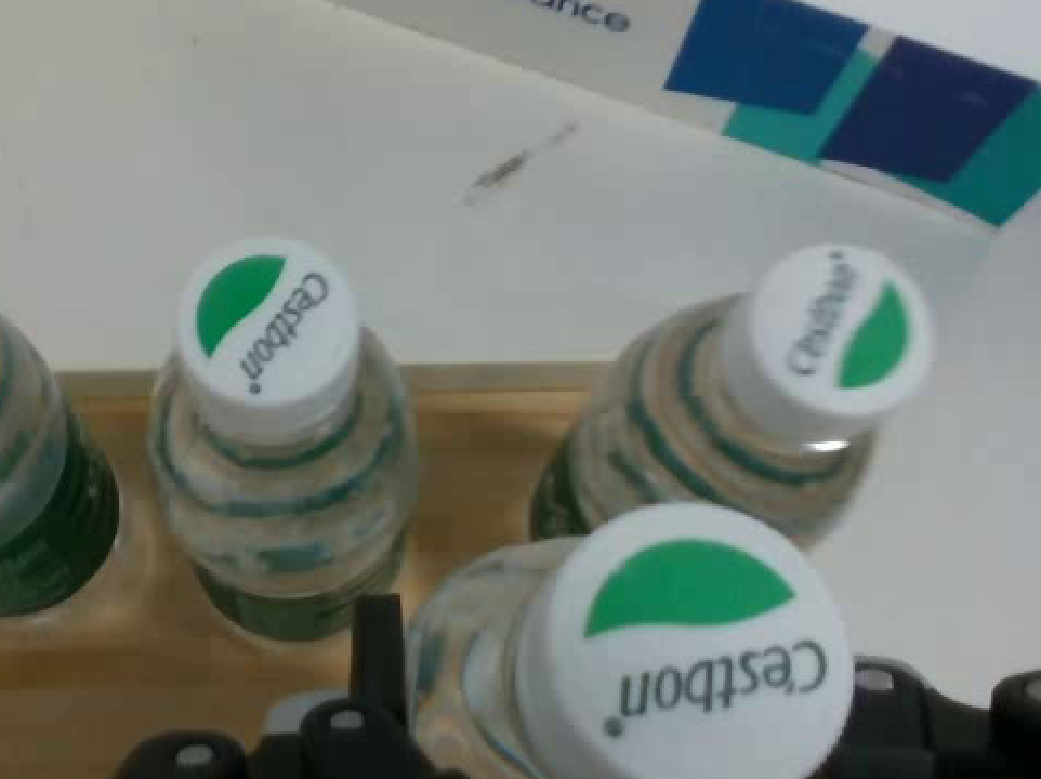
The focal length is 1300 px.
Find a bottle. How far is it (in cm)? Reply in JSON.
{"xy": [745, 403], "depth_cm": 23.3}
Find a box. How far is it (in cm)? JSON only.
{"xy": [730, 57], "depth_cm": 41.6}
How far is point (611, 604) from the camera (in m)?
0.140
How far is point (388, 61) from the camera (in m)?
0.451
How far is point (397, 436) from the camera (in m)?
0.278
